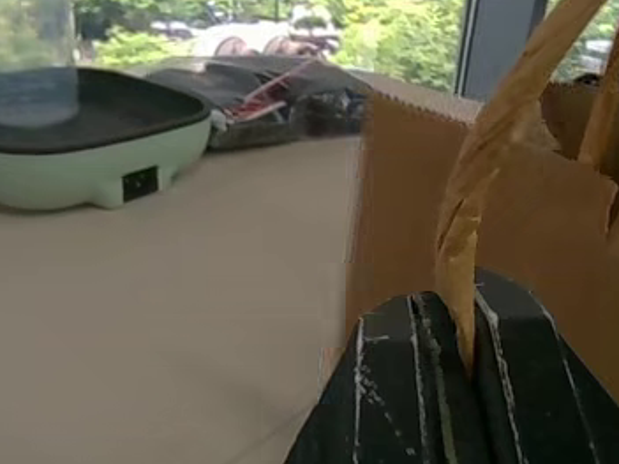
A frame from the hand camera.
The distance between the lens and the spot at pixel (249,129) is 55.3 centimetres.
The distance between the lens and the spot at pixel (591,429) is 6.0 centimetres.
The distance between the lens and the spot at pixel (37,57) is 48.0 centimetres.
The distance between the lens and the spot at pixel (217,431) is 26.4 centimetres.
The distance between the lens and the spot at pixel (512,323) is 7.1 centimetres.
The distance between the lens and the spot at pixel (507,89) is 7.0 centimetres.
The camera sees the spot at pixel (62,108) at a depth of 49.6 centimetres.
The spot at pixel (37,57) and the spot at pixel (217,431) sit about 32.1 centimetres from each other.
